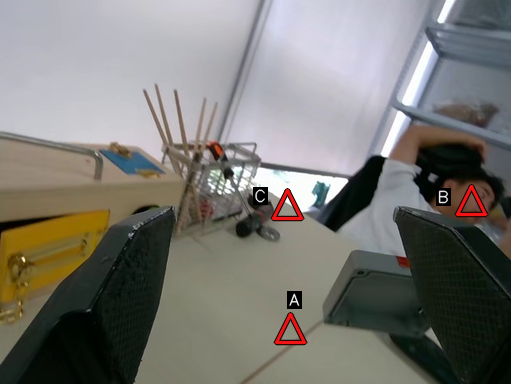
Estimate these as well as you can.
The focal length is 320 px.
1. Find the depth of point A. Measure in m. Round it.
Approx. 0.41 m.
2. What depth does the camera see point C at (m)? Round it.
Approx. 0.87 m.
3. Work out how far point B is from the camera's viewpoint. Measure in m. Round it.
Approx. 0.93 m.
